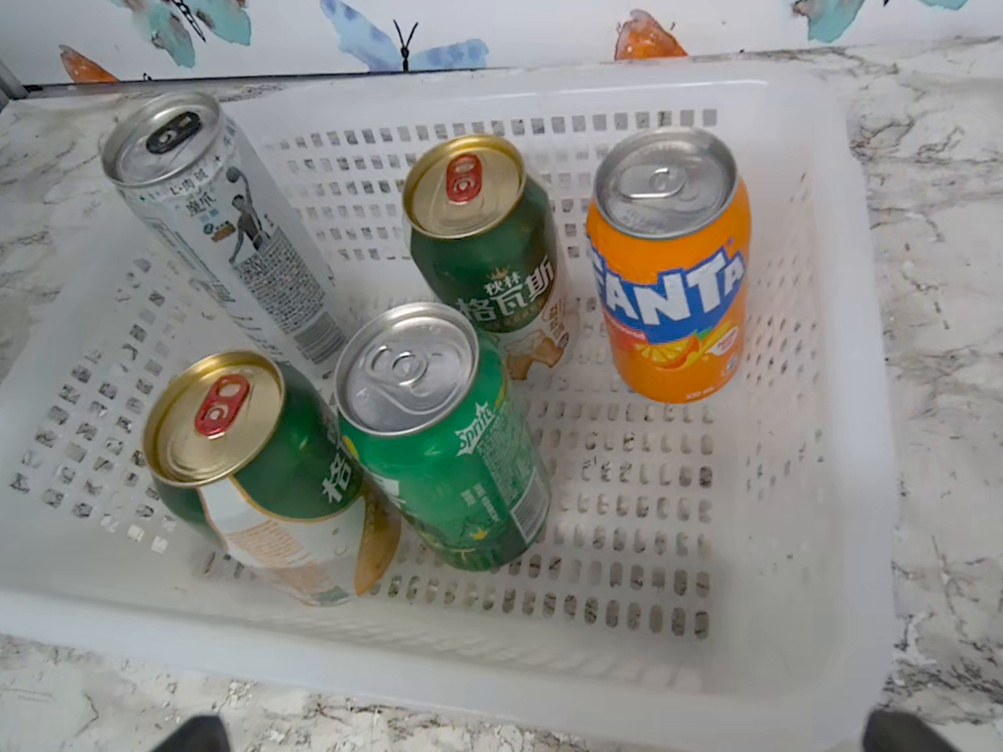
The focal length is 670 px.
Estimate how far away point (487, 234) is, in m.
0.262
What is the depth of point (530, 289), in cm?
29.2
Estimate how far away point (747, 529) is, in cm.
28.1
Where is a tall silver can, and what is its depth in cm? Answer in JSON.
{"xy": [186, 171], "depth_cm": 26.5}
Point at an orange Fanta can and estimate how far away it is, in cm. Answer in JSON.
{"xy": [669, 221], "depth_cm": 24.2}
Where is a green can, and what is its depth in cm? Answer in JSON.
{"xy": [431, 419], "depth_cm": 22.0}
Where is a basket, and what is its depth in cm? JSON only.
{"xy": [689, 621], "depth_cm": 27.9}
